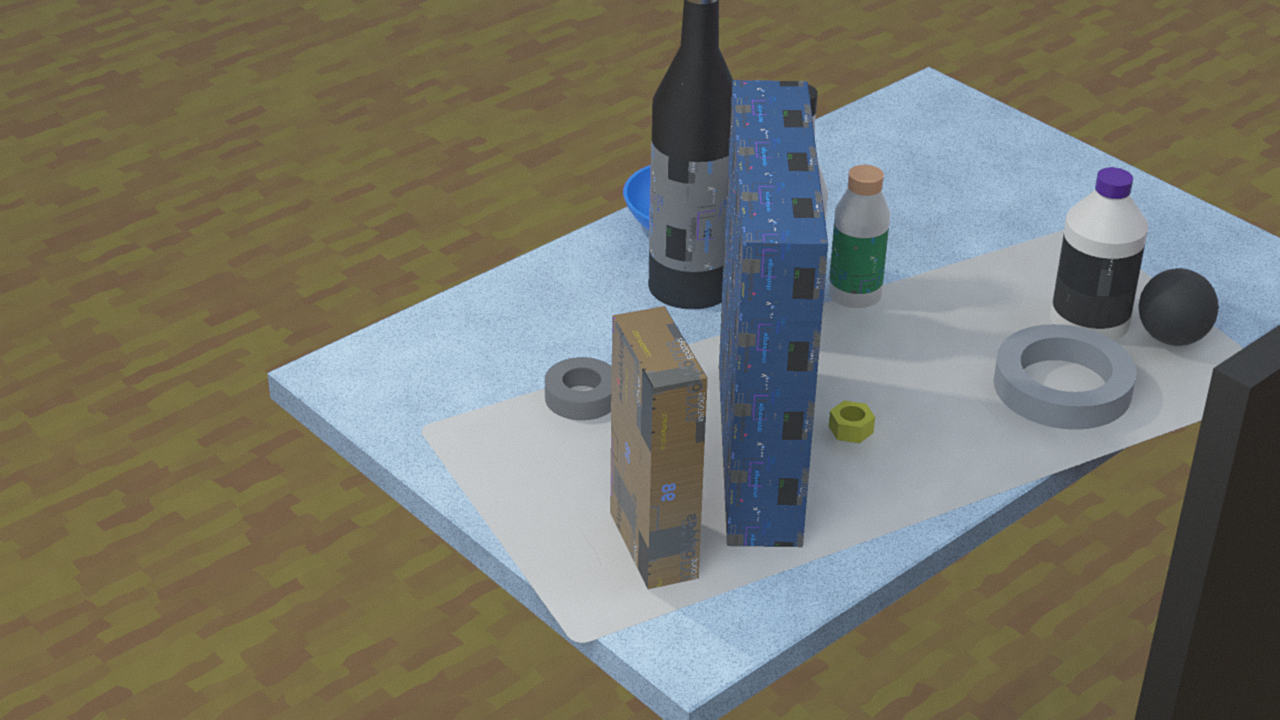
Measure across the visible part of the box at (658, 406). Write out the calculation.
Physical span ≈ 20.8 cm
Endpoints: (657, 587), (660, 307)
Span in pixels = √((660 − 657)² + (587 − 307)²) = 280 px
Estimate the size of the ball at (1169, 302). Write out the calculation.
Physical span ≈ 6.5 cm
Endpoints: (1143, 289), (1213, 324)
Span in pixels = √((1213 − 1143)² + (324 − 289)²) = 78 px
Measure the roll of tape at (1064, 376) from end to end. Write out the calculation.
Physical span ≈ 11.2 cm
Endpoints: (995, 366), (1133, 386)
Span in pixels = √((1133 − 995)² + (386 − 366)²) = 139 px
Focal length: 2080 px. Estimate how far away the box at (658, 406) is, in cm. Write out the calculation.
Distance from the camera = focal length × physical span ÷ span in pixels = 2080 × 20.8 ÷ 280 = 154.5 cm
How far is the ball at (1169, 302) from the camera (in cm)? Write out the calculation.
Distance from the camera = focal length × physical span ÷ span in pixels = 2080 × 6.5 ÷ 78 = 173.3 cm
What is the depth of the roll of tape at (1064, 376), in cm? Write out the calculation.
Distance from the camera = focal length × physical span ÷ span in pixels = 2080 × 11.2 ÷ 139 = 167.6 cm
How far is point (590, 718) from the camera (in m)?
2.564
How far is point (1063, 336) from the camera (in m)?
1.758
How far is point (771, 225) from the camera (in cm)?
142.6
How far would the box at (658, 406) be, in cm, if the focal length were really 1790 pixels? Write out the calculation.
Distance from the camera = focal length × physical span ÷ span in pixels = 1790 × 20.8 ÷ 280 = 133.0 cm
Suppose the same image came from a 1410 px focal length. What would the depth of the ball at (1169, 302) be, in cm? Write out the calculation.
Distance from the camera = focal length × physical span ÷ span in pixels = 1410 × 6.5 ÷ 78 = 117.5 cm
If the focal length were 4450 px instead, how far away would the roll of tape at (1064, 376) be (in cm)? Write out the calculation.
Distance from the camera = focal length × physical span ÷ span in pixels = 4450 × 11.2 ÷ 139 = 358.6 cm
